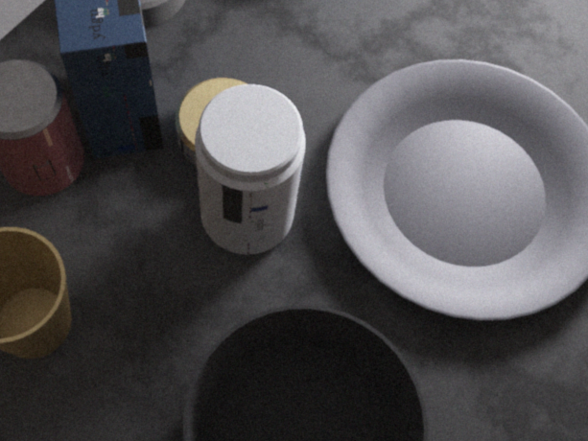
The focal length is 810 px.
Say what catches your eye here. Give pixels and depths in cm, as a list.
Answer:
- plate (470,190): 74.4 cm
- can (27,127): 62.0 cm
- box (105,48): 59.2 cm
- cup (9,291): 66.6 cm

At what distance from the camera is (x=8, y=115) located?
62.3cm

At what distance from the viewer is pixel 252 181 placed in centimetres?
58.0

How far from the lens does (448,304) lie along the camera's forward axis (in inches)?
26.77

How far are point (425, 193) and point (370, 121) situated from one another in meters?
0.084

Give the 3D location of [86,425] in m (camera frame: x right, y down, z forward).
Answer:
(-0.165, 0.164, 0.639)

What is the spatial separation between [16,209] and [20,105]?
0.120 m

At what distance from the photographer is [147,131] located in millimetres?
711

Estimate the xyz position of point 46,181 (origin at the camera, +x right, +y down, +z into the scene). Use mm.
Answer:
(-213, -34, 690)

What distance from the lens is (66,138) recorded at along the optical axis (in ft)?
2.184

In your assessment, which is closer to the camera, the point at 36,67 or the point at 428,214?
the point at 36,67

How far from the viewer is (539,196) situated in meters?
0.747

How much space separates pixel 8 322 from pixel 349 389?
28.8 cm

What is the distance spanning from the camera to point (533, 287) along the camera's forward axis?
0.697m

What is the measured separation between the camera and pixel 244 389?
2.152ft

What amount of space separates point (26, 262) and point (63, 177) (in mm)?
95
